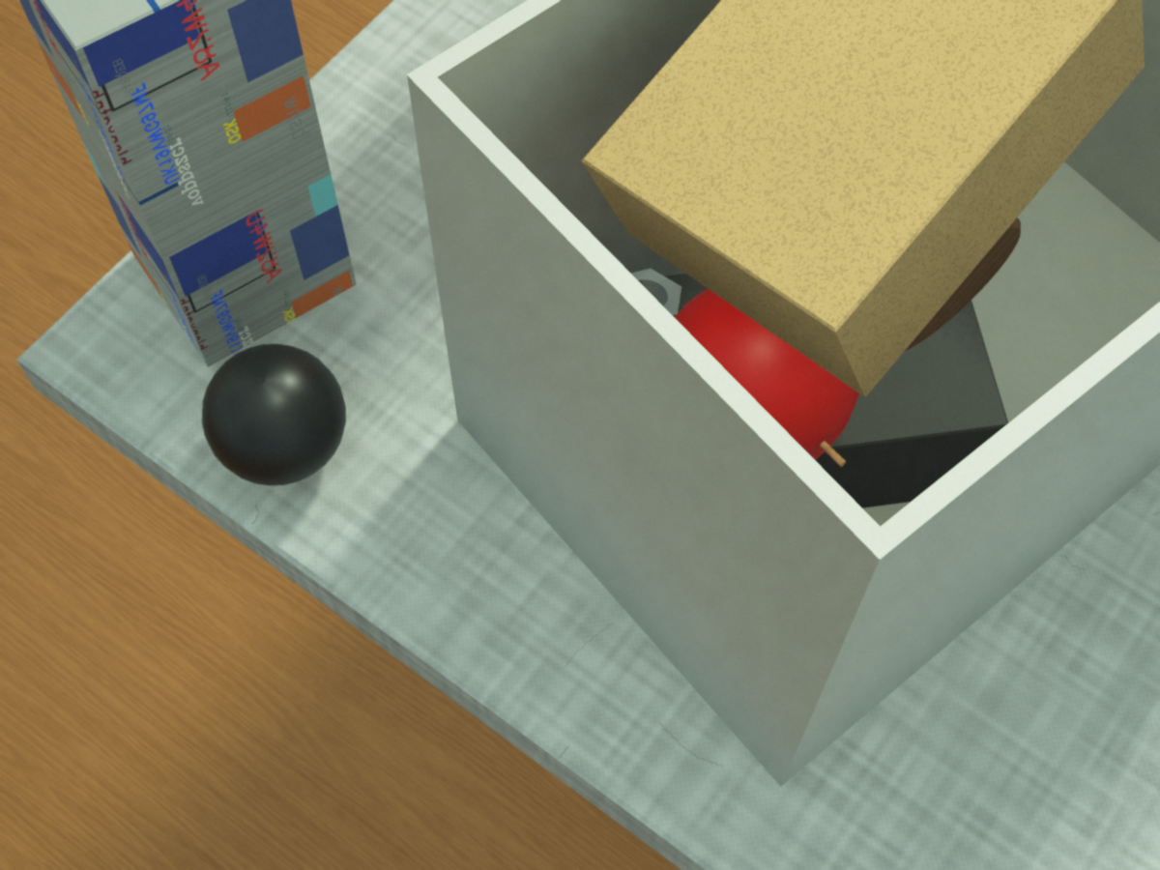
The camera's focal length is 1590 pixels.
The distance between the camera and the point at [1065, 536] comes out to 24.5 inches.
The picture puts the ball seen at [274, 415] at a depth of 23.9 inches.
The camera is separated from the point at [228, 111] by 22.1 inches.
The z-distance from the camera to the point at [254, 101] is 22.3 inches.
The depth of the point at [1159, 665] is 24.3 inches.
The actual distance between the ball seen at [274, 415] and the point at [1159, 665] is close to 14.0 inches.
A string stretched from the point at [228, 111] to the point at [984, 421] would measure 11.7 inches.
